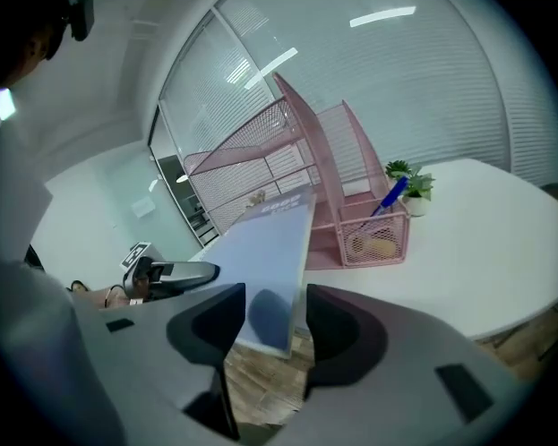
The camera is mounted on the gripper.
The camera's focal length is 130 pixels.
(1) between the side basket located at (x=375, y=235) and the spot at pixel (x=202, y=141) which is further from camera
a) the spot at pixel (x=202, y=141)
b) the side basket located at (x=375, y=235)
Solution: a)
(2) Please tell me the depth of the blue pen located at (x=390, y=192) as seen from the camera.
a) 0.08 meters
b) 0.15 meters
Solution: b)
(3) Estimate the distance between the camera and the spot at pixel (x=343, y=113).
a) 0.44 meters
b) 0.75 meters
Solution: a)
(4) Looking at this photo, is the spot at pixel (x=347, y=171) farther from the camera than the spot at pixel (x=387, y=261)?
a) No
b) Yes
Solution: b)
